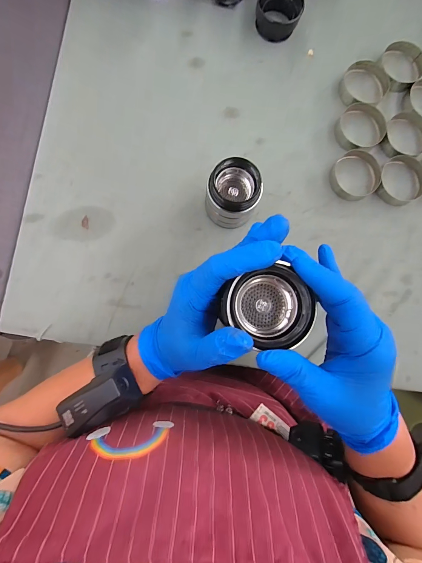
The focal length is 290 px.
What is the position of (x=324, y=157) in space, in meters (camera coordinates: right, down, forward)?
(0.159, -0.174, 0.407)

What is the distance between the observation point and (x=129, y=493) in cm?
18.3

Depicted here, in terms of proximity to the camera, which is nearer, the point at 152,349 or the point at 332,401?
the point at 332,401

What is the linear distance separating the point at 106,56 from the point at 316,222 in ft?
1.207

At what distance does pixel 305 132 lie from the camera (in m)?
0.410

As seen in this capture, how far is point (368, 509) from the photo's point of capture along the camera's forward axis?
0.897 feet

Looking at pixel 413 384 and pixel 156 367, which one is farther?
pixel 413 384

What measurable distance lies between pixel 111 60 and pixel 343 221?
1.277ft

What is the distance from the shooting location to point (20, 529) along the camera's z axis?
0.158 m

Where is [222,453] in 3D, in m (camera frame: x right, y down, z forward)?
(0.008, 0.129, 0.218)

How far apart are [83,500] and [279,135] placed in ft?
1.455

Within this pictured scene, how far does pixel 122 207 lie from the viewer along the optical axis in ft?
1.246

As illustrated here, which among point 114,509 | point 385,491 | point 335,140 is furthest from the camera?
point 335,140

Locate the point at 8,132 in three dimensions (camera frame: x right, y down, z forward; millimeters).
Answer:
(-268, -197, 382)

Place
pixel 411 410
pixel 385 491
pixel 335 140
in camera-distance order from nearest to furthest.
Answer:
1. pixel 385 491
2. pixel 335 140
3. pixel 411 410

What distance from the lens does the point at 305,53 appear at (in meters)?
0.425

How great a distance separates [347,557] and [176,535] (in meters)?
0.106

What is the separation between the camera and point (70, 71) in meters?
0.397

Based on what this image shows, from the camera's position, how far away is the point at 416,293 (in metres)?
0.403

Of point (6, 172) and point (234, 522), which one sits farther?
point (6, 172)

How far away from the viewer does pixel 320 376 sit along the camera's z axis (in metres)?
0.198

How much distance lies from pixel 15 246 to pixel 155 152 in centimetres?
21.7

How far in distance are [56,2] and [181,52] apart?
0.187 metres
